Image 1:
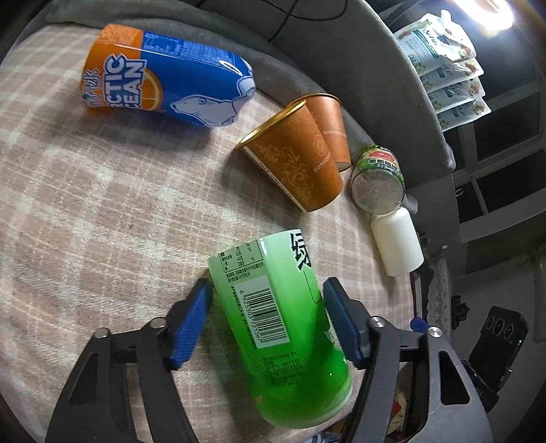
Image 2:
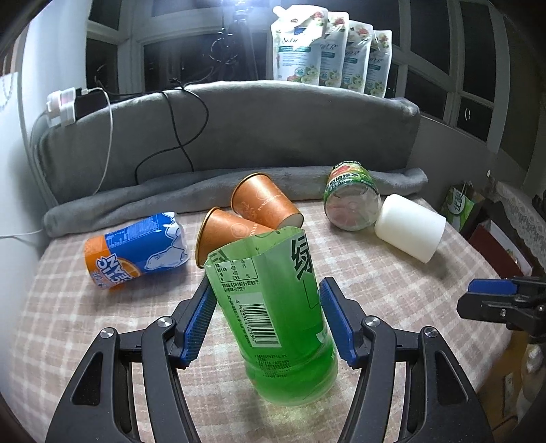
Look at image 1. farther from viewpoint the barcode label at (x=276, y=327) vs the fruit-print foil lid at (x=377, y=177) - The fruit-print foil lid.
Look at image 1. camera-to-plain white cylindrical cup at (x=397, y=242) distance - 269 millimetres.
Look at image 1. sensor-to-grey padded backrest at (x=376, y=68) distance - 209 millimetres.
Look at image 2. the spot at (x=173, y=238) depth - 204 millimetres.
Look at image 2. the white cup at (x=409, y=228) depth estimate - 230 millimetres.
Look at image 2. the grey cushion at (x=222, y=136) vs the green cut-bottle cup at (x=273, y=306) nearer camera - The green cut-bottle cup.
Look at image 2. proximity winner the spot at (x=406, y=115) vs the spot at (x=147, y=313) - The spot at (x=147, y=313).
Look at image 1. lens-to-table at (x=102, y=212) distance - 95 millimetres.
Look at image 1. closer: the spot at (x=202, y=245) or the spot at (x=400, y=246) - The spot at (x=202, y=245).
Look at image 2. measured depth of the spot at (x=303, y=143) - 345 millimetres.
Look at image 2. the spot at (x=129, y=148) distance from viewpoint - 274 millimetres.
